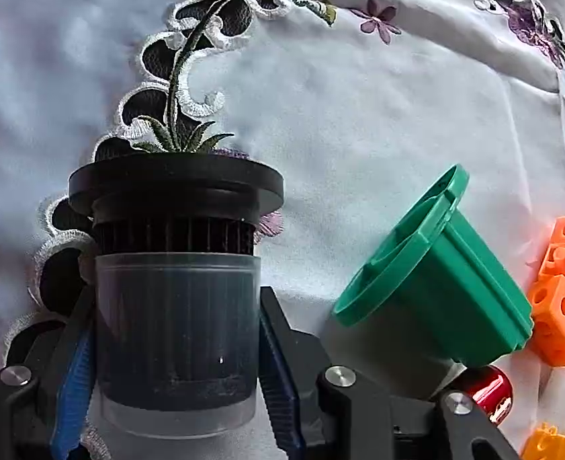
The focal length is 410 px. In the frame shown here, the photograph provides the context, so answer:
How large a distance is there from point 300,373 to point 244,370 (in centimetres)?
1.5

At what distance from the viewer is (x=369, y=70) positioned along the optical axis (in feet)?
0.594

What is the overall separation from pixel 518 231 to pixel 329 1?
14.6cm

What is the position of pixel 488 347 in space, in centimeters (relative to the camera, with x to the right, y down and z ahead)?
(7.1, 3.9, 12.2)

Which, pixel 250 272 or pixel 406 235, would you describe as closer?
pixel 250 272

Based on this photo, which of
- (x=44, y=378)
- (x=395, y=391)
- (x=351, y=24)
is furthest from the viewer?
(x=351, y=24)

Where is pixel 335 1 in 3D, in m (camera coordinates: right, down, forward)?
(0.033, -0.115, 0.190)

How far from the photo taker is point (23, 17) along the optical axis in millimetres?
145

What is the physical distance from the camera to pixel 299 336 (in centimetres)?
10.1

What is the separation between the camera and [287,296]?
0.137 meters

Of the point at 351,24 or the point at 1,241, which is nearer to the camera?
the point at 1,241

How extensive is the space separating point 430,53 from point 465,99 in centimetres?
3.1

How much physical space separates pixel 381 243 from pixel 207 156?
0.284 ft

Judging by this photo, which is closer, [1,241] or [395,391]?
[1,241]

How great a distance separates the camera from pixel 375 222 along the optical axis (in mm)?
155

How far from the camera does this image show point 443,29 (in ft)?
0.665

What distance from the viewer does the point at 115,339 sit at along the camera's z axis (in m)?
0.088

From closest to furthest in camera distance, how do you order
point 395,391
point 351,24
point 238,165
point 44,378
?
point 44,378 < point 238,165 < point 395,391 < point 351,24

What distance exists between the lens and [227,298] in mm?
92

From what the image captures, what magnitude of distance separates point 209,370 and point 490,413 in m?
0.100

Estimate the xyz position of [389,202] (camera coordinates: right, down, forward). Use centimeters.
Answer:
(4.3, -1.0, 16.0)

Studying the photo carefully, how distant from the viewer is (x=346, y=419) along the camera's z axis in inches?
2.88
